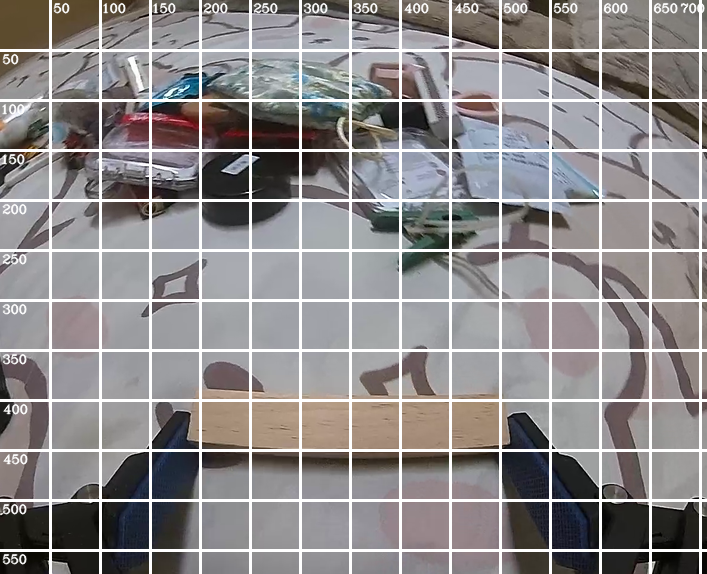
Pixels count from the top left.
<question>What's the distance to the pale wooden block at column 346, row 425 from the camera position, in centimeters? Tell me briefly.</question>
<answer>I'd estimate 10.0 centimetres.</answer>
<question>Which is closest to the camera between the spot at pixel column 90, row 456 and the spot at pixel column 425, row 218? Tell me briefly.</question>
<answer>the spot at pixel column 90, row 456</answer>
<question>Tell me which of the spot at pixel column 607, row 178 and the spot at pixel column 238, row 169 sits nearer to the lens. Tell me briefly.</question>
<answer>I'd say the spot at pixel column 238, row 169.</answer>
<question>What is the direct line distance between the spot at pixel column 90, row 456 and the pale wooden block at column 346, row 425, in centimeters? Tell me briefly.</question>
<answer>My estimate is 9.1 centimetres.</answer>
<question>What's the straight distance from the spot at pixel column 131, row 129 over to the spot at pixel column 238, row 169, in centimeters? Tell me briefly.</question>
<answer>Roughly 8.5 centimetres in a straight line.</answer>
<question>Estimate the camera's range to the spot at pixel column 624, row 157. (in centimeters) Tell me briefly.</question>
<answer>It's about 27.6 centimetres away.</answer>
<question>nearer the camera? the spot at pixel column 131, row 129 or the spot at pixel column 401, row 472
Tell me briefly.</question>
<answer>That's the spot at pixel column 401, row 472.</answer>
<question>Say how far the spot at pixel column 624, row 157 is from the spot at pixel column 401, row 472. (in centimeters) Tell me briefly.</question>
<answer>Estimated: 36.1 centimetres.</answer>
